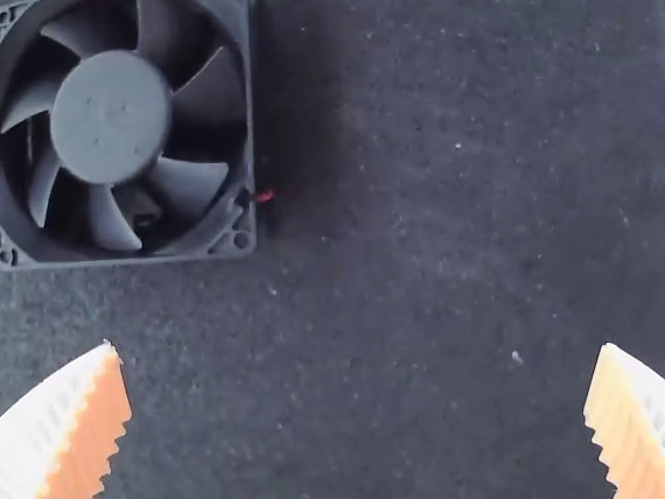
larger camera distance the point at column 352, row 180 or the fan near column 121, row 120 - The point at column 352, row 180
